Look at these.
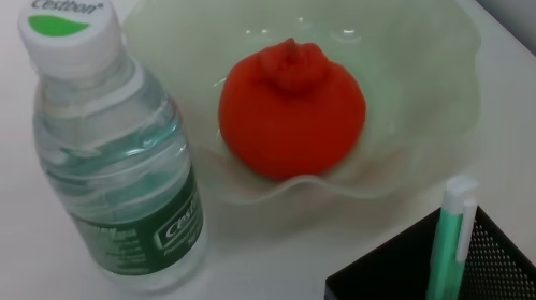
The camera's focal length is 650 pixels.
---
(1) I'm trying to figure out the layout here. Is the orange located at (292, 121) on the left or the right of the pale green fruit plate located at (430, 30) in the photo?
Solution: left
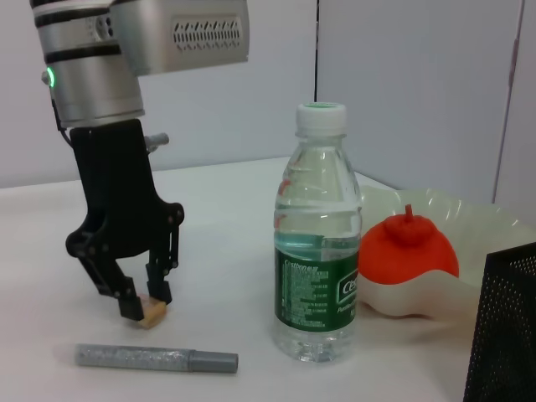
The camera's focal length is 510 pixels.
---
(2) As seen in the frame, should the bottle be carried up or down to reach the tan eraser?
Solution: down
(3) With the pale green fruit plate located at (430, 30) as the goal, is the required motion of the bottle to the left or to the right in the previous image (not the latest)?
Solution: right
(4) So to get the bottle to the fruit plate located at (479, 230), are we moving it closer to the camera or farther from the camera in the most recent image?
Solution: farther
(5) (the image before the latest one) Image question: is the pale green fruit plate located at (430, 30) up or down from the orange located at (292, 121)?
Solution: up
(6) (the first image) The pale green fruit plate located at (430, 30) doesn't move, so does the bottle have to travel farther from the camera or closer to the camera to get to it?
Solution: farther
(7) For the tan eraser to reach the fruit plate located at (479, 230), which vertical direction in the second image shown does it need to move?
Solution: up
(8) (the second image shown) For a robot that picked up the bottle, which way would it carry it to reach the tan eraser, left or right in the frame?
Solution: left
